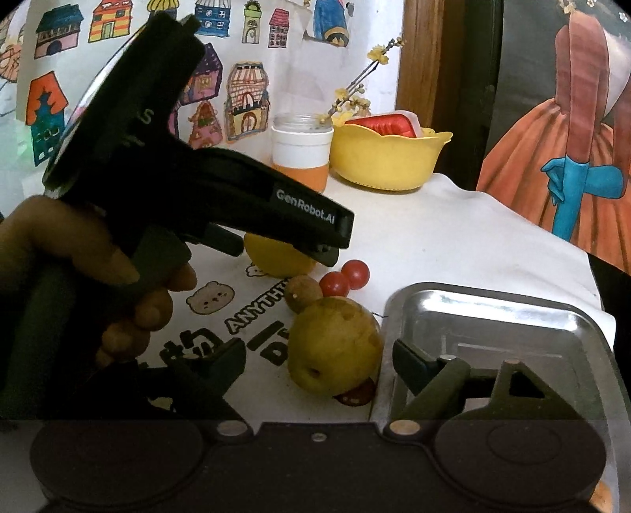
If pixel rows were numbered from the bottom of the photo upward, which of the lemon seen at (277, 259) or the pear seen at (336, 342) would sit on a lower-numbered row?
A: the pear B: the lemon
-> A
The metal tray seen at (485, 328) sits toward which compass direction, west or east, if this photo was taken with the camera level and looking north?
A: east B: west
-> A
